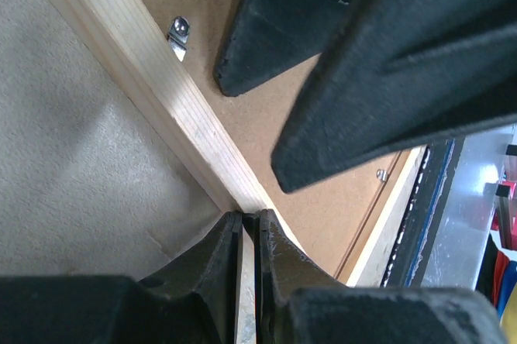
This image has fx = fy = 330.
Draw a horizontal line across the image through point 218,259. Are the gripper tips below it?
No.
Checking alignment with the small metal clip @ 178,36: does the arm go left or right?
The answer is left.
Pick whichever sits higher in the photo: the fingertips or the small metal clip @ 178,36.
In the photo, the small metal clip @ 178,36 appears higher than the fingertips.
